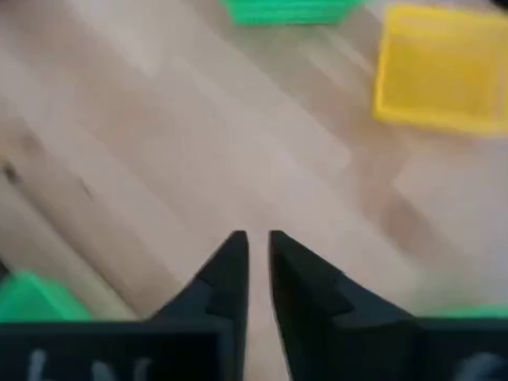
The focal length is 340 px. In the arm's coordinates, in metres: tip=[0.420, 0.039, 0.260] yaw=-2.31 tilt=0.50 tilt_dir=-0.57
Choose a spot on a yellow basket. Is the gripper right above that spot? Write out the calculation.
Yellow basket: pixel (465, 58)
Spot straight below the gripper: (258, 236)
Offset right in the image ≈ 0.228 m
Offset up in the image ≈ 0.193 m
Image right, in the arm's axes = (cos(yaw), sin(yaw)) = (cos(-2.31), sin(-2.31)) = (-0.674, -0.739)
Image up, in the arm's axes = (-sin(yaw), cos(yaw)) = (0.739, -0.674)
Move = offset right × image right + offset up × image up = 0.228 × (-0.674, -0.739) + 0.193 × (0.739, -0.674) = (-0.011, -0.299) m
New position = tip + move = (0.420, 0.039) + (-0.011, -0.299) = (0.409, -0.260) m
Length of the move = √((-0.011)² + (-0.299)²) = 0.299 m
Lined up (within 0.02 m)? 0.299 ≥ 0.02, so no
